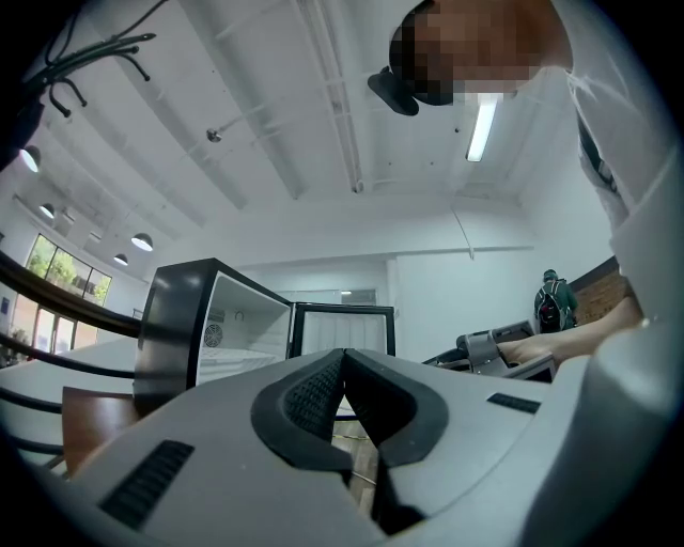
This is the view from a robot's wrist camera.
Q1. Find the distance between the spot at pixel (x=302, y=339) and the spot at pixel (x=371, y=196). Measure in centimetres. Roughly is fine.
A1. 305 centimetres

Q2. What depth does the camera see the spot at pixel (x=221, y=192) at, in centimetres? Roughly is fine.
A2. 275 centimetres

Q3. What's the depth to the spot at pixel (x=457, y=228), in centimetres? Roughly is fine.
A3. 254 centimetres

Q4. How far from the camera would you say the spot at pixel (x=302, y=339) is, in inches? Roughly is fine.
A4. 28 inches

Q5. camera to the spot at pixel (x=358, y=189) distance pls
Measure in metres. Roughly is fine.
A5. 3.01 metres

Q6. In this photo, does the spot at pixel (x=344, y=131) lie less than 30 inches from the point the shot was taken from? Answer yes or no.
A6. No

